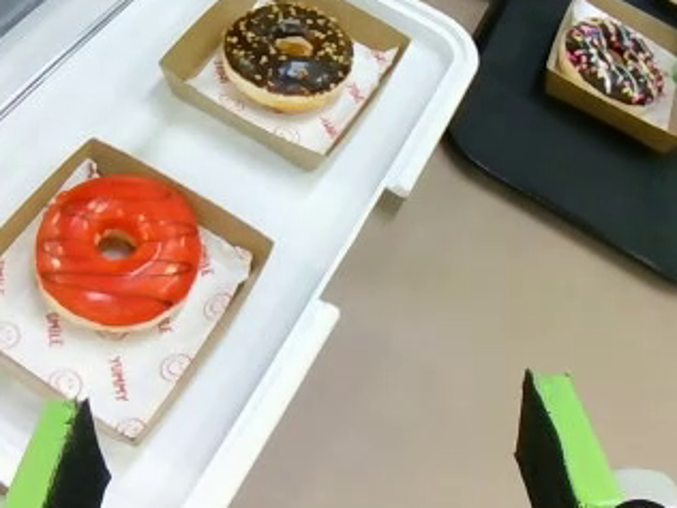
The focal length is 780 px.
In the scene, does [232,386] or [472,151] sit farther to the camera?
[472,151]

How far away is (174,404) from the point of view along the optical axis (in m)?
0.41

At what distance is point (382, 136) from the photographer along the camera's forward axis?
53.8 centimetres

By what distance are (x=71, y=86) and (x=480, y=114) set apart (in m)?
0.30

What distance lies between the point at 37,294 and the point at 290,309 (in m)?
0.15

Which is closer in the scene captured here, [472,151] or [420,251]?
[420,251]

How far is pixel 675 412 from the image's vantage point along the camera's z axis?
0.49 metres

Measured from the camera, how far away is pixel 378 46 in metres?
0.57

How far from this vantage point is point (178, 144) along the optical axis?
0.49 metres

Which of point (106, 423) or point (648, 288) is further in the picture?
point (648, 288)

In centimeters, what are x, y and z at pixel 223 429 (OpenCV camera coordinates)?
(-6.0, 9.5, 40.7)

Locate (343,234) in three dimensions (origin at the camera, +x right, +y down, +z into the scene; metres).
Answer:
(0.004, -0.012, 0.488)

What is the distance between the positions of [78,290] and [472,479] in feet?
0.80

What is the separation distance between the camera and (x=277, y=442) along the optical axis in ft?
1.37

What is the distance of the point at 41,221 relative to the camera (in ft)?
1.33

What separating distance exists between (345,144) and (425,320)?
13.3cm

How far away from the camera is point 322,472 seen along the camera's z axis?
0.42 metres

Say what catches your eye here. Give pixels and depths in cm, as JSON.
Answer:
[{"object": "red donut", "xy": [118, 254], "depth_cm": 42.1}, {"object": "bench", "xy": [480, 356], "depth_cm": 47.8}]
